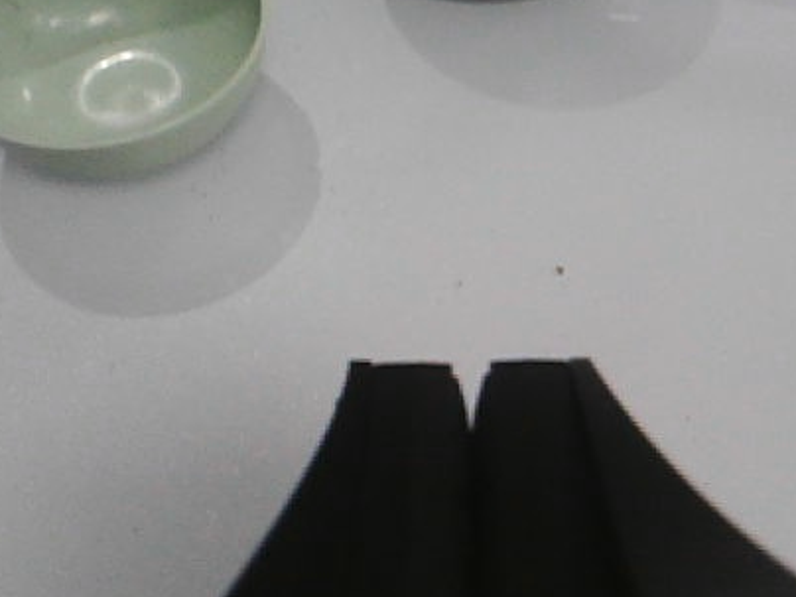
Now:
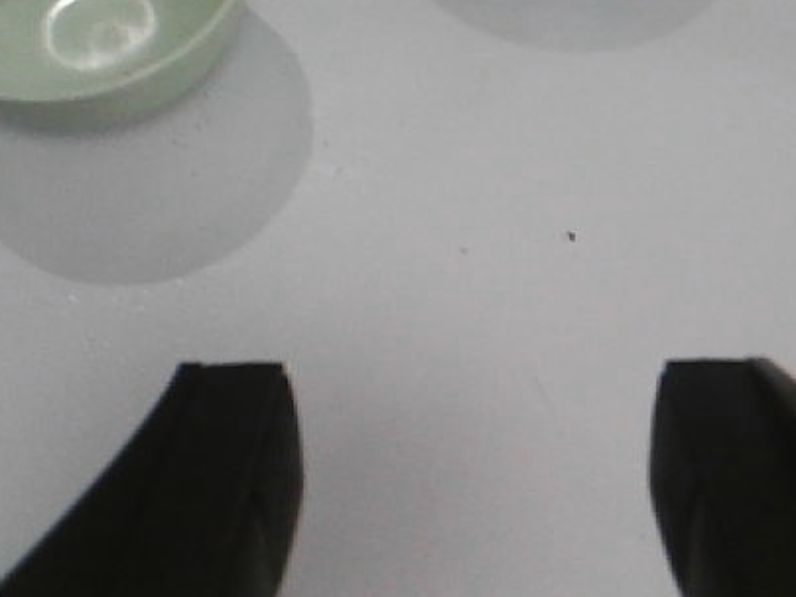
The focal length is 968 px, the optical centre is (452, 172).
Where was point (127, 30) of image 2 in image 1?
[153, 92]
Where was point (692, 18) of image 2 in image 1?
[671, 81]
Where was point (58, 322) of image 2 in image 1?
[80, 350]
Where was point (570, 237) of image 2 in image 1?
[558, 271]
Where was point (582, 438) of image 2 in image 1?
hidden
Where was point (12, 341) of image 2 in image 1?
[38, 367]
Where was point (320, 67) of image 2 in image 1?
[327, 124]
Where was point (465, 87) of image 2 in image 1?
[461, 141]
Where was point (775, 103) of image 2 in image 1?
[748, 155]
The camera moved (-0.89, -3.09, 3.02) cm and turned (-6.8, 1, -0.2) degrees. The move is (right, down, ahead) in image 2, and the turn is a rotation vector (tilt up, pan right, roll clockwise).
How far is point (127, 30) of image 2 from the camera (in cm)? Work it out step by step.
Match in image 1: (153, 92)
Lens distortion: small
Without the rotation = (153, 92) rotated by (6.8, -1, 0.2) degrees = (130, -27)
Parallax in y = -27 - 30 = -57 px
Pixels from centre = -27 - 172 = -199 px
Depth = (focal length · move down - pixels from centre · move ahead) / parallax = (968 · (-3.09) - (-199) · 3.02) / (-57) = (-2991.12 - (-600.98)) / (-57) = -2390.14 / (-57) = 41.9 cm
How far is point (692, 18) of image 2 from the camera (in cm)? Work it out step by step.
Match in image 1: (671, 81)
Lens distortion: small
Without the rotation = (671, 81) rotated by (6.8, -1, 0.2) degrees = (658, -35)
Parallax in y = -35 - 18 = -53 px
Pixels from centre = -35 - 172 = -207 px
Depth = (focal length · move down - pixels from centre · move ahead) / parallax = (968 · (-3.09) - (-207) · 3.02) / (-53) = (-2991.12 - (-625.14)) / (-53) = -2365.98 / (-53) = 44.6 cm
